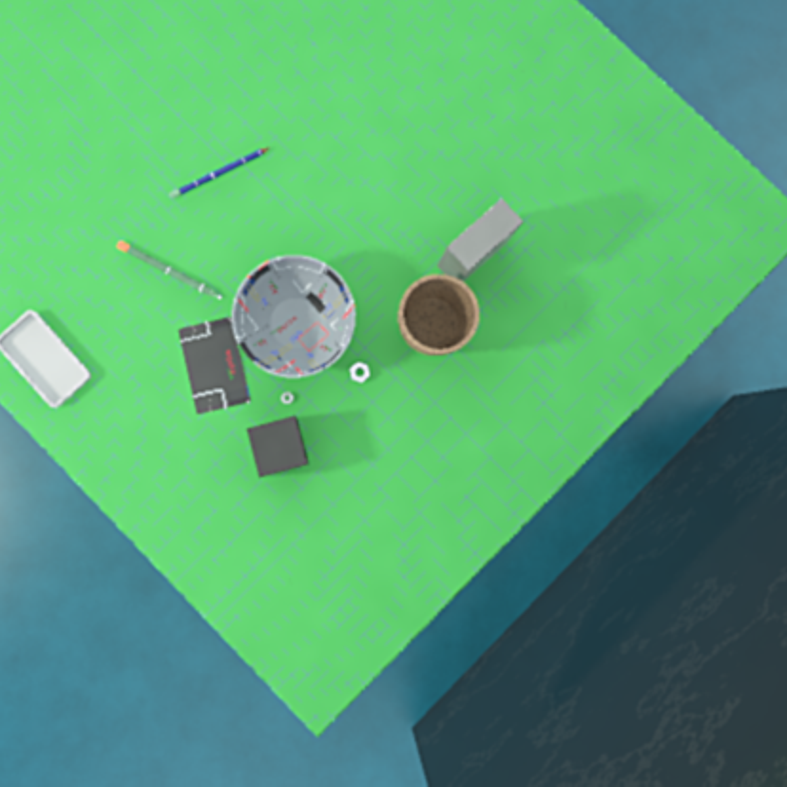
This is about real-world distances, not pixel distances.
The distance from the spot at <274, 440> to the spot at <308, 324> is 0.124 m.
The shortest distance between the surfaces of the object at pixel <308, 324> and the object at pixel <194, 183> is 0.115 m.
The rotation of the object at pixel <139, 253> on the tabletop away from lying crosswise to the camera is 28 deg.
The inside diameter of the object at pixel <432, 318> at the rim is 0.065 m.
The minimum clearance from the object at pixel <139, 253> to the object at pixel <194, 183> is 0.060 m.
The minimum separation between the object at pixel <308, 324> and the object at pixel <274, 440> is 0.035 m.
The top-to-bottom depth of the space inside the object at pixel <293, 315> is 0.051 m.
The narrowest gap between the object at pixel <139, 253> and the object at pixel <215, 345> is 0.018 m.
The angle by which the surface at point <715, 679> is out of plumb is 0 deg.
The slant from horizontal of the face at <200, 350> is 0 deg.
